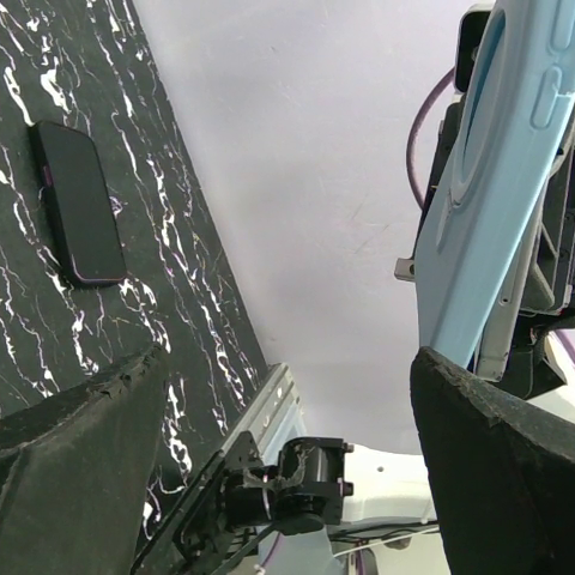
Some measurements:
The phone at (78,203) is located 39 centimetres from the end effector's fingertips.
